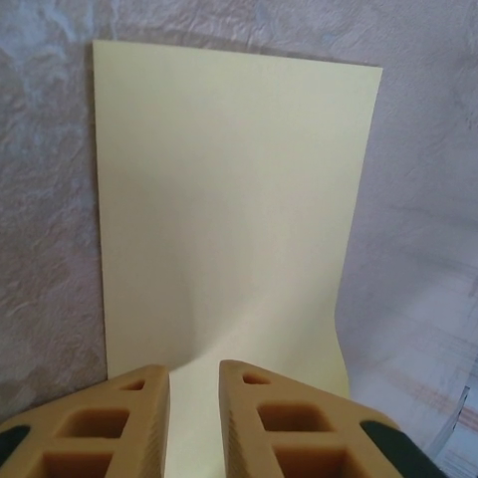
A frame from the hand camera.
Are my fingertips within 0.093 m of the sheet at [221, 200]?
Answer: Yes.
